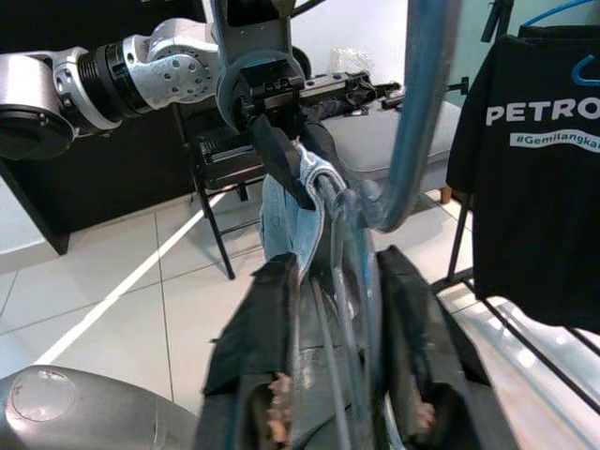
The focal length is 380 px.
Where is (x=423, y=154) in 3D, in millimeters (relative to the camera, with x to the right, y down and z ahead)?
(22, -12, 69)

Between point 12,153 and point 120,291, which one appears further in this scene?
point 120,291

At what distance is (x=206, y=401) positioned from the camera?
6.6 cm

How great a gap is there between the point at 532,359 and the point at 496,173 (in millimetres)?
522

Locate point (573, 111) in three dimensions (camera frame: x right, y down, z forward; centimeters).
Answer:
(39.7, -15.8, 54.8)

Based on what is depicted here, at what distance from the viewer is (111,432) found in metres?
0.349

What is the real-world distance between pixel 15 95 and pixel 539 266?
821 mm

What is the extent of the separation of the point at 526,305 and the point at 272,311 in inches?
34.10

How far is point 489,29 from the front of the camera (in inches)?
24.65

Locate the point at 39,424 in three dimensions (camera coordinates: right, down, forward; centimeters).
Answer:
(-21.1, 16.5, 30.4)

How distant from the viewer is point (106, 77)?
0.959 ft

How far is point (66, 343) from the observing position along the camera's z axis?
43.88 inches

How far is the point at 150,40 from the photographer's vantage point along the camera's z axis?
0.300 metres

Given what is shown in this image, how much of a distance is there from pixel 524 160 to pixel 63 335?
1290mm

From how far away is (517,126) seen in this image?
23.66 inches

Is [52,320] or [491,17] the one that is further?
[52,320]

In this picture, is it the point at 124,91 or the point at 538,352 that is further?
the point at 538,352

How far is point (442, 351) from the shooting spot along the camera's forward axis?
66 millimetres

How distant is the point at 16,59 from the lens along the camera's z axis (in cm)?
27.6

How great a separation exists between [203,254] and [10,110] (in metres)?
1.145

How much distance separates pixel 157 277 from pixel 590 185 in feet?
3.991

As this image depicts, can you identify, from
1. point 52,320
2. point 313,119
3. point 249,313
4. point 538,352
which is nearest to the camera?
point 249,313

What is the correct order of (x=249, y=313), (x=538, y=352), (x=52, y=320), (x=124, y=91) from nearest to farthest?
(x=249, y=313) < (x=124, y=91) < (x=538, y=352) < (x=52, y=320)
